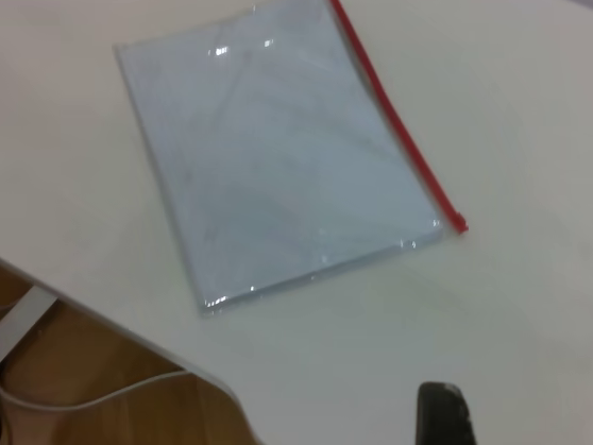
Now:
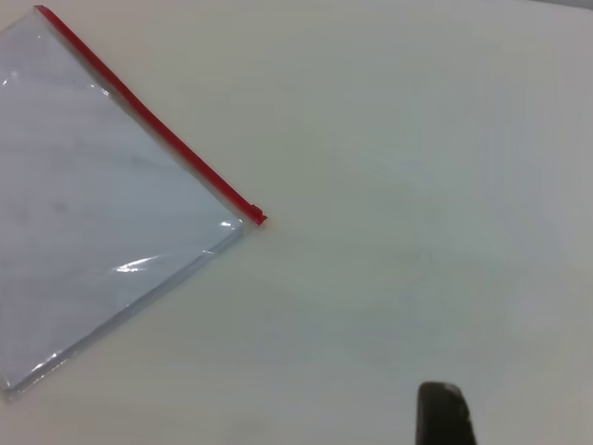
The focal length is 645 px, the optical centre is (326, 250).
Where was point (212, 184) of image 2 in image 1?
[427, 182]
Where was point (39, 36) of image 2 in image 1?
[313, 8]
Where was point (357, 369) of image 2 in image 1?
[517, 402]
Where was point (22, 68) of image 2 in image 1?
[292, 33]
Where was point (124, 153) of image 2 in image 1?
[357, 132]
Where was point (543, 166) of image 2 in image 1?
out of view
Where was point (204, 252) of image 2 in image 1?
[401, 242]
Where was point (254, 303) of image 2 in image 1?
[434, 304]
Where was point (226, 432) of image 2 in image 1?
[376, 413]
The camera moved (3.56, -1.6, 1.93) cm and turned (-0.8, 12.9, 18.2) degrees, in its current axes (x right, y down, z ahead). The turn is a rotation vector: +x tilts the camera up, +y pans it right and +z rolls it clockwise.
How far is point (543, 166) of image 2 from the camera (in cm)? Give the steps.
Same point in image 1: out of view, so can't triangulate
Depth by eye ≈ 61.1 cm
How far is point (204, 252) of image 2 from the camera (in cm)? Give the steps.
Same point in image 1: (401, 242)
Lens distortion: small
Corrected for the turn = (401, 242) rotated by (0.8, -12.9, -18.2) degrees = (250, 233)
Disparity in x = 250 − 204 = 46 px
Pixels from centre = 250 − 326 = -76 px
Depth = (focal length × move right − pixels from centre × move ahead) ÷ disparity = (645 × 3.56 − (-76) × 1.93) ÷ 46 = (2296.2 − (-146.68)) ÷ 46 = 2442.88 ÷ 46 = 53.1 cm
